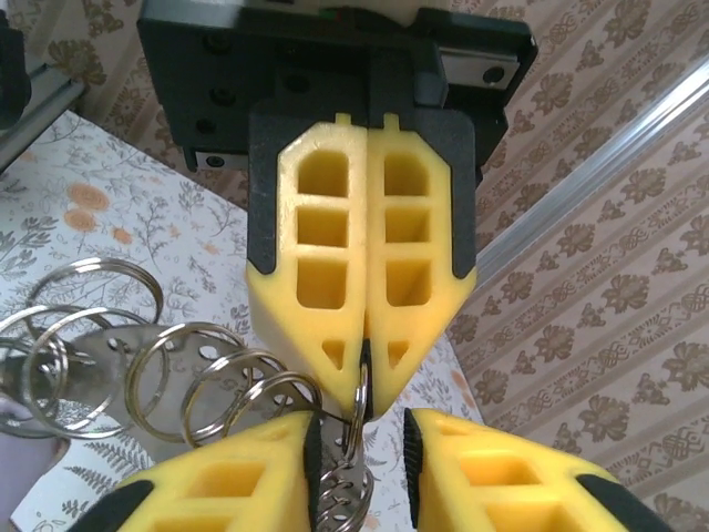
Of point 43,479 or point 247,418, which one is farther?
point 43,479

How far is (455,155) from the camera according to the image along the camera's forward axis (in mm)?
100

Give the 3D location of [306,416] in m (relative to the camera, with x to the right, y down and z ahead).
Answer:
(-0.010, 0.030, 0.086)

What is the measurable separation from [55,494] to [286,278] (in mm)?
273

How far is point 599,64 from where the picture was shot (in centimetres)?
67.5

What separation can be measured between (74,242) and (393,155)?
398mm

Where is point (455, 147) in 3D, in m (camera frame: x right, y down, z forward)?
(0.023, -0.027, 0.100)

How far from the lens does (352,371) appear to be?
0.292 ft

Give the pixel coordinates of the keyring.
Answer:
(359, 389)

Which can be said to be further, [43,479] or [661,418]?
[661,418]

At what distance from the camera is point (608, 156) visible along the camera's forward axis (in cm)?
76.1

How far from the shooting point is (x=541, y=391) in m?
0.700

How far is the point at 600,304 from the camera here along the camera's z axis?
2.264 ft

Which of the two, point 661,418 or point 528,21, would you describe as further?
point 528,21

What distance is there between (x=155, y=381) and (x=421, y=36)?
111mm

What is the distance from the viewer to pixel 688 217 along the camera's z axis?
0.647 metres

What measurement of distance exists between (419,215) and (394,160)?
1.4 centimetres

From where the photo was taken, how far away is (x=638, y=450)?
0.564m
